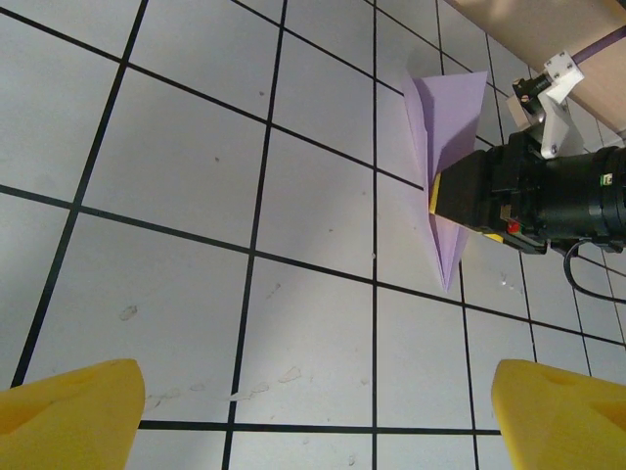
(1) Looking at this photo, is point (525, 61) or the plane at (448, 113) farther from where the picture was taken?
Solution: point (525, 61)
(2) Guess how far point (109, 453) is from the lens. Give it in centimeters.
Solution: 8 centimeters
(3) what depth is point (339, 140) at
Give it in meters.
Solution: 0.32 meters
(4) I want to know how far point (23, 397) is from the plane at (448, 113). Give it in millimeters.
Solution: 391 millimeters
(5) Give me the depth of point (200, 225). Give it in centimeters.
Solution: 23 centimeters
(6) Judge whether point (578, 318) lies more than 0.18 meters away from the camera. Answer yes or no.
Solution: yes
